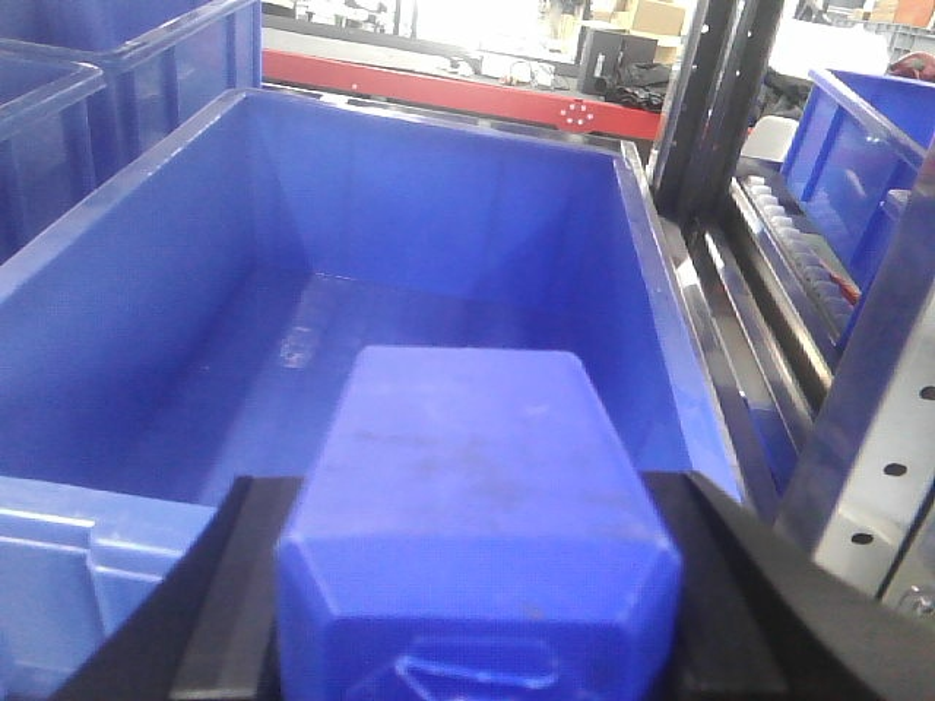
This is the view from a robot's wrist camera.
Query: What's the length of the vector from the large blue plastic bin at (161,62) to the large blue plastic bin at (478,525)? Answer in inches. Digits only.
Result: 31.6
